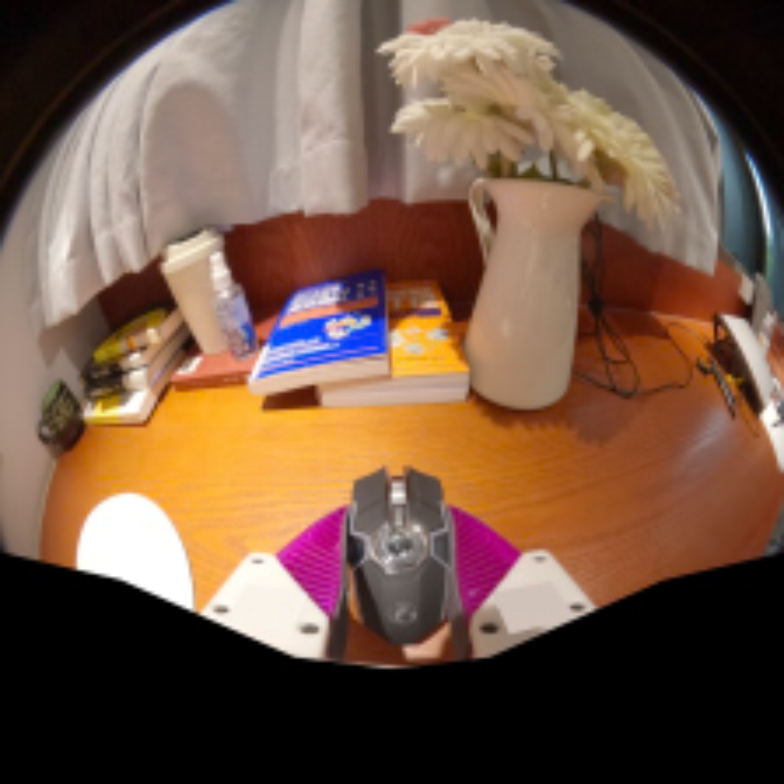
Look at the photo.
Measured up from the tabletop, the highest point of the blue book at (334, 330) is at 6 centimeters.
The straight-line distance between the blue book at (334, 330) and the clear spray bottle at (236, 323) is 12 centimeters.
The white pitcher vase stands 21 centimeters high.
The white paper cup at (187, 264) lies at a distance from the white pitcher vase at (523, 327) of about 37 centimeters.
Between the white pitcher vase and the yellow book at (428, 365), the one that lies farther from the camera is the yellow book.
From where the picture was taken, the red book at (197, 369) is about 35 centimeters away.
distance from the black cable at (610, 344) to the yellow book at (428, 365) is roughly 31 centimeters
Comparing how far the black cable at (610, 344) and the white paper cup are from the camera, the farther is the black cable.
